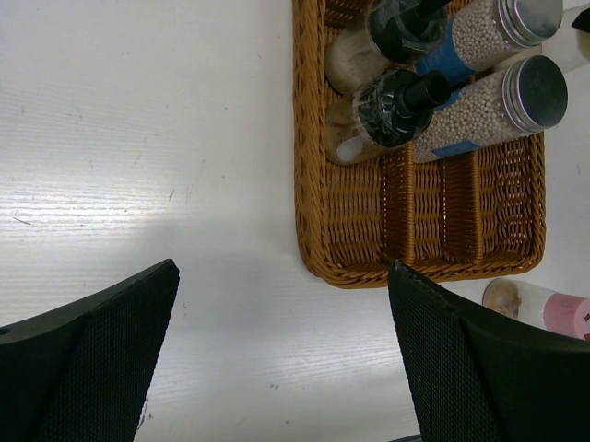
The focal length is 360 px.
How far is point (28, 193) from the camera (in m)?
0.286
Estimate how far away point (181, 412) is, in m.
0.327
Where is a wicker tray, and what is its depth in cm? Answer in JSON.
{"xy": [462, 216], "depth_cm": 39.7}
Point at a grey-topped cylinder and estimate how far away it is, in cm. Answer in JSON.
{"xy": [519, 101], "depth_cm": 26.9}
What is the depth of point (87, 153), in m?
0.301
